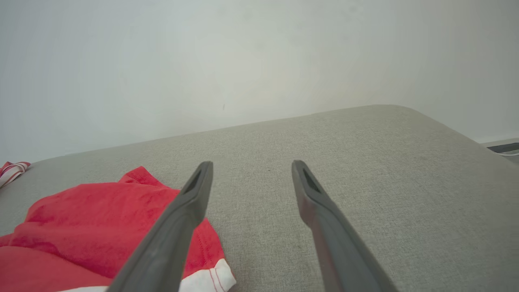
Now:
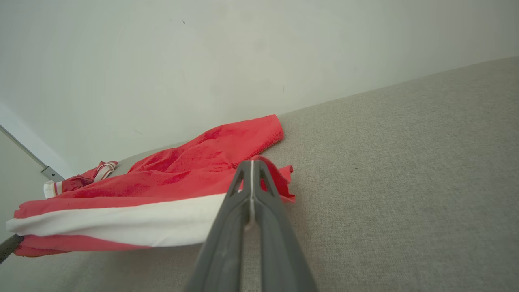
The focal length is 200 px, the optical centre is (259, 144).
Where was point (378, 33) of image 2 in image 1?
[300, 75]
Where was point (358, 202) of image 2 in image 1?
[267, 193]
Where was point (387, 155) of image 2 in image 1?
[291, 162]
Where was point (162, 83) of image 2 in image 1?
[98, 85]
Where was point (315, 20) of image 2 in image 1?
[253, 56]
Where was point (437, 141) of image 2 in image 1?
[323, 154]
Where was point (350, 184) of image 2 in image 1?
[263, 181]
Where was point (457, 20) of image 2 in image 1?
[353, 74]
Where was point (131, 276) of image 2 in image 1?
hidden
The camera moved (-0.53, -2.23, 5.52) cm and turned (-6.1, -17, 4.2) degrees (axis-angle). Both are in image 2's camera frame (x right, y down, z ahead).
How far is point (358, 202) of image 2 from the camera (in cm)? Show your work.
In image 1: (267, 193)
Lens distortion: small
Corrected for the turn = (267, 193) rotated by (6.1, 17, -4.2) degrees = (331, 170)
Disparity in y = 170 - 202 = -32 px
Pixels from centre = 170 - 144 = 26 px
Depth = (focal length * move down - pixels from centre * move ahead) / disparity = (200 * (-2.23) - 26 * 5.52) / (-32) = (-446 - 143.52) / (-32) = -589.52 / (-32) = 18.4 cm
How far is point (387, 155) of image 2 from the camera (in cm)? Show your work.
In image 1: (291, 162)
Lens distortion: small
Corrected for the turn = (291, 162) rotated by (6.1, 17, -4.2) degrees = (357, 136)
Disparity in x = 357 - 387 = -30 px
Pixels from centre = 357 - 259 = 98 px
Depth = (focal length * move right - pixels from centre * move ahead) / disparity = (200 * (-0.53) - 98 * 5.52) / (-30) = (-106 - 540.96) / (-30) = -646.96 / (-30) = 21.6 cm
